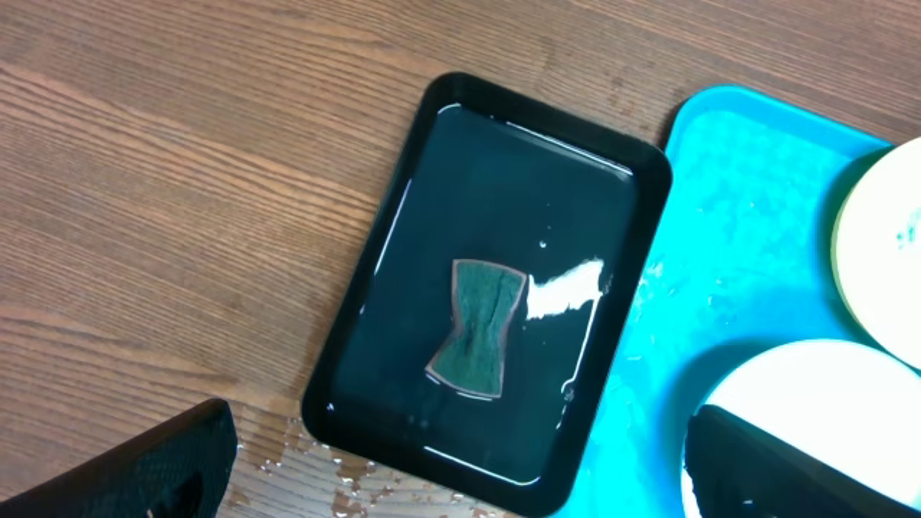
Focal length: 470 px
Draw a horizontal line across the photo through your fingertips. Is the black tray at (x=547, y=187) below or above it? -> Above.
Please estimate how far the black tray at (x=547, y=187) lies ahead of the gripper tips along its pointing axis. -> About 0.276 m.
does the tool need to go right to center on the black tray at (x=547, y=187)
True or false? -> True.
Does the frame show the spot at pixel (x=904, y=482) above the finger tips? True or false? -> False.
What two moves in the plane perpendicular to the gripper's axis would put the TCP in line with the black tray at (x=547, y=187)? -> 0.064 m to the right and 0.036 m down.
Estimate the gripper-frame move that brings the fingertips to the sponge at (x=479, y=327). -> 0.012 m to the right, 0.112 m down and 0.200 m forward.
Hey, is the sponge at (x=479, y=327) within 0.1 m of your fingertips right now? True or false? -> False.
